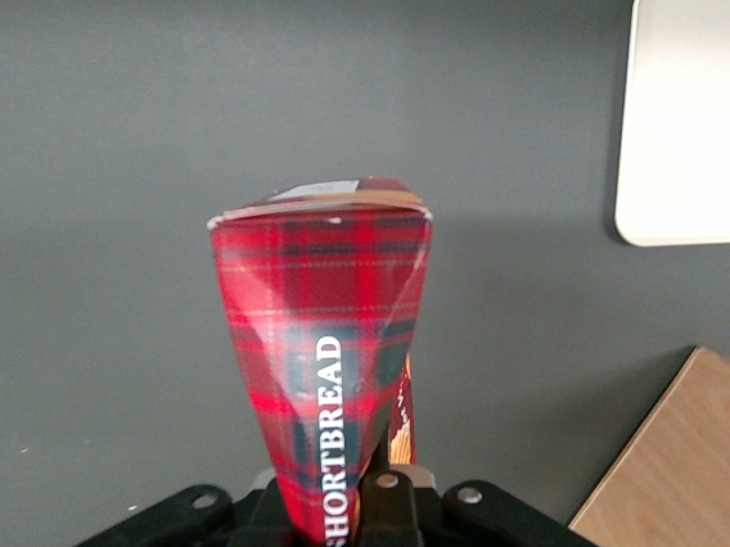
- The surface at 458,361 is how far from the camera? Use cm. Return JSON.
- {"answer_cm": 57.8}
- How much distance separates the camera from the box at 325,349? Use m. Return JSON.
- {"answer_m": 0.097}
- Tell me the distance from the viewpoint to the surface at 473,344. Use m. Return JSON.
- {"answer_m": 0.572}
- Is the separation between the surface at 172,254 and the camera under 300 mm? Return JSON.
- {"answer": false}
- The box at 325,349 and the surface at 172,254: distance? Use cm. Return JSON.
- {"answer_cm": 50.2}
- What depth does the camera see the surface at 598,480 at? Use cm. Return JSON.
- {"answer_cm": 61.7}
